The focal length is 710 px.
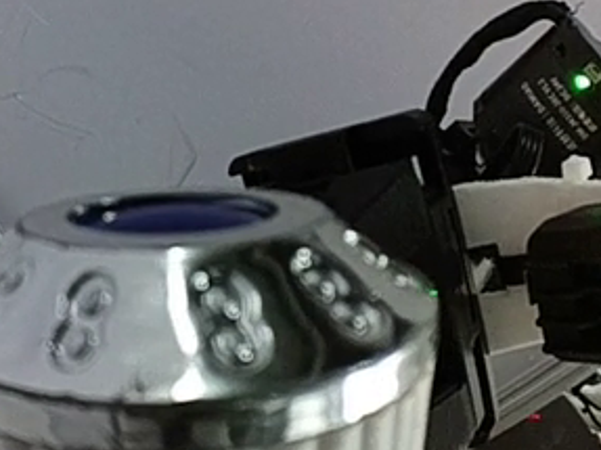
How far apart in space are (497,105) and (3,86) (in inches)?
23.56

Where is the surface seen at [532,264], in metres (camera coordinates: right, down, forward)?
(0.057, 0.010, 0.169)

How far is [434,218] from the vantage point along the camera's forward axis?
186 mm

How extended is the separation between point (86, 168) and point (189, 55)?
0.542ft

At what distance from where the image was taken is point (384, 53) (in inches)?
25.97

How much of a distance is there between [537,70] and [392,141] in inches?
3.21

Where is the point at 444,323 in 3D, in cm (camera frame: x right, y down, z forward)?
(3.9, 2.7, 18.9)

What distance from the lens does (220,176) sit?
71.7 cm

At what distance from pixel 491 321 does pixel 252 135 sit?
1.707ft

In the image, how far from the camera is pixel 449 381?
7.54 inches

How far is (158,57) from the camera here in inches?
26.75

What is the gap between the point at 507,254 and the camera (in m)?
0.197

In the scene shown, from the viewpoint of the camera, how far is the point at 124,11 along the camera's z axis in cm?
66.5

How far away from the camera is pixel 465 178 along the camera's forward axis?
0.852 ft

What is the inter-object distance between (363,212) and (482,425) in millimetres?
82

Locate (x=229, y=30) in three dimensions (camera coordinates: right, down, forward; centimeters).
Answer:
(-6.7, -18.7, 66.5)

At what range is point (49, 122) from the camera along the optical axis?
0.709 metres

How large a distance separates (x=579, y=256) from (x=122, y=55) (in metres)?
0.601
